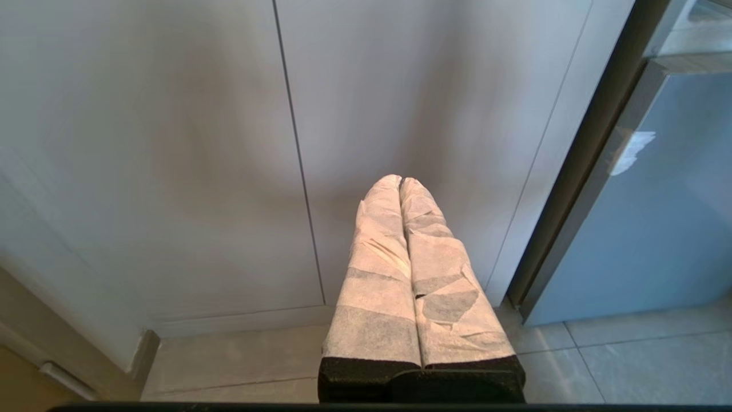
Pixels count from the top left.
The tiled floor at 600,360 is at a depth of 1.022m.
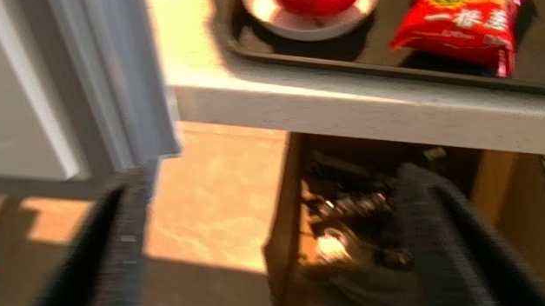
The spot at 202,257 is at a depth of 1.295m.
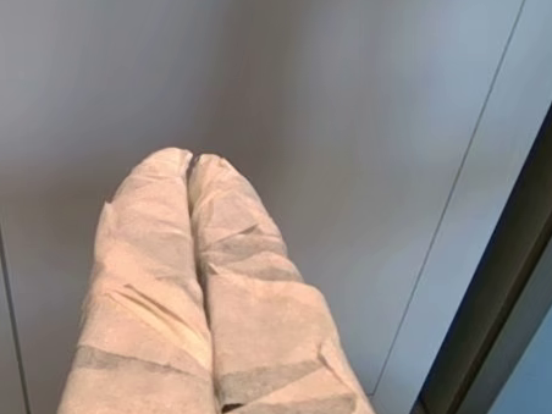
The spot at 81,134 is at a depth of 0.679m.
